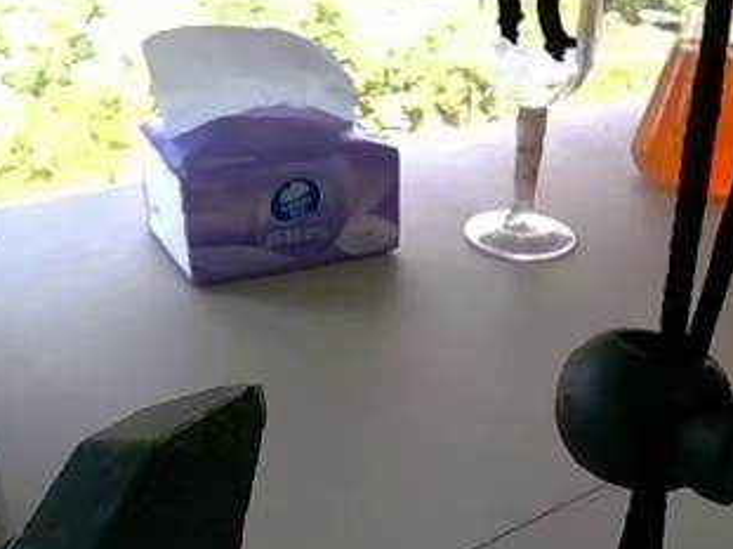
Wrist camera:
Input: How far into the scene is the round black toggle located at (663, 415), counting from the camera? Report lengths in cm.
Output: 9.7
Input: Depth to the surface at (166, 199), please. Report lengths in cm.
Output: 49.0
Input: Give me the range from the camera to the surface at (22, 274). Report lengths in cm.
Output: 49.6
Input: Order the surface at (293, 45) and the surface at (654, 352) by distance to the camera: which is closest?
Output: surface at (654, 352)
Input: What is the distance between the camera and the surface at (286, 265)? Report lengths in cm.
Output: 50.0
